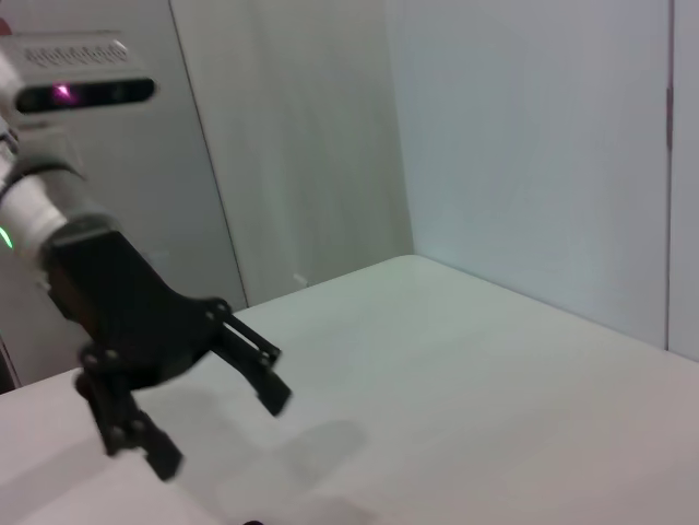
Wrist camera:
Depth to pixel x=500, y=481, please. about 0.464m
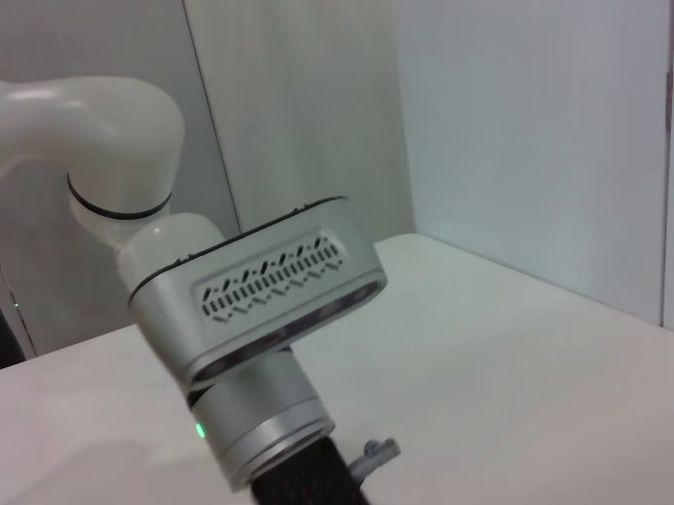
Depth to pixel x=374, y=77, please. about 1.194m
